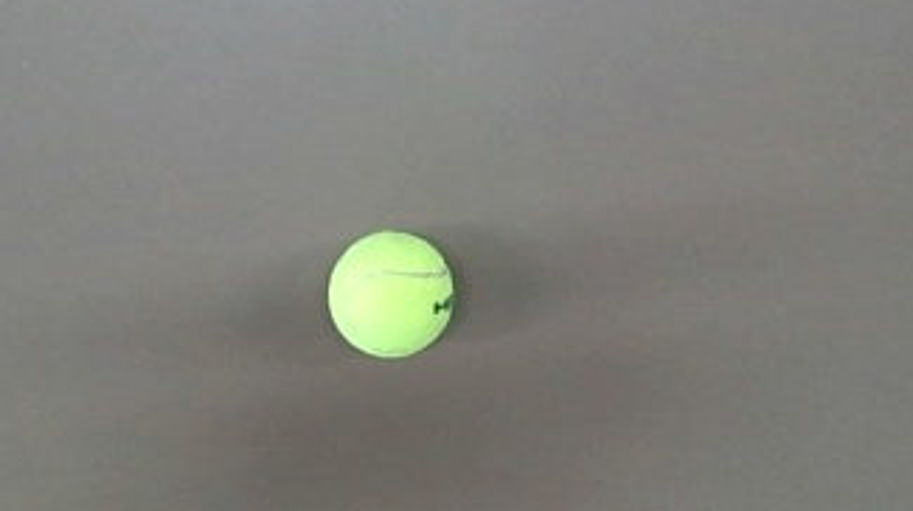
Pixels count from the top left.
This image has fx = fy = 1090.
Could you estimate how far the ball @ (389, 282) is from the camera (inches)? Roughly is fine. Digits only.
22

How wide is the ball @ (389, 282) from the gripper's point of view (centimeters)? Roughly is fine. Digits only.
6

